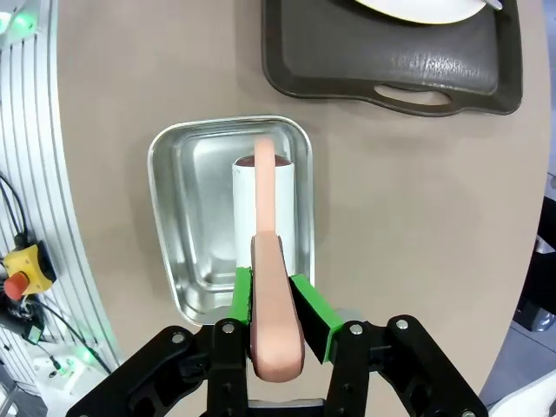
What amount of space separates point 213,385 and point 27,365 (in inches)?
30.65

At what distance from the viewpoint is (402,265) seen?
0.336 meters

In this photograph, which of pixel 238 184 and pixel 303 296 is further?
pixel 238 184

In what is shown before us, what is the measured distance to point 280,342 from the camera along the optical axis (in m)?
0.104

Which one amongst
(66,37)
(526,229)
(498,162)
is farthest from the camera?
(526,229)

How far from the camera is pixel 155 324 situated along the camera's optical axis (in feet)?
1.101

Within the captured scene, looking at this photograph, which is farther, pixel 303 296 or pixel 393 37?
pixel 393 37

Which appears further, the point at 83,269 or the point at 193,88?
the point at 83,269

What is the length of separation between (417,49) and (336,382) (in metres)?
0.305

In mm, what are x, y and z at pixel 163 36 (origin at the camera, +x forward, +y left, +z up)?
(248, 107, 165)

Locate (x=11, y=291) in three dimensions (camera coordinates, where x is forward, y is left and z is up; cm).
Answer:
(35.6, 41.9, -12.2)

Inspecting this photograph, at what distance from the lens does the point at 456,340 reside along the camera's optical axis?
0.384 metres

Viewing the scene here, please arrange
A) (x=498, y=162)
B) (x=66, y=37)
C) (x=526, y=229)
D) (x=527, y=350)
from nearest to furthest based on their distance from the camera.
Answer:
(x=66, y=37) → (x=498, y=162) → (x=526, y=229) → (x=527, y=350)

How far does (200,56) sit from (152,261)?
0.686 feet

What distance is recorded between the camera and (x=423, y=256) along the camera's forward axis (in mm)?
335

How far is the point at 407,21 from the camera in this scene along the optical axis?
0.254 meters

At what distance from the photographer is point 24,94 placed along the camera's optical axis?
0.367m

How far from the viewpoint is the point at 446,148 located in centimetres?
29.9

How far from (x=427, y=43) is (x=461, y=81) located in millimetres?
55

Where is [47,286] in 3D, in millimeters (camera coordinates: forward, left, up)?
(424, 392, -123)

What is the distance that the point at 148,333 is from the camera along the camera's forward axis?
339mm

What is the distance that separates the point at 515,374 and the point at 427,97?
2.453 m

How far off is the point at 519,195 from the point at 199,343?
1.342ft
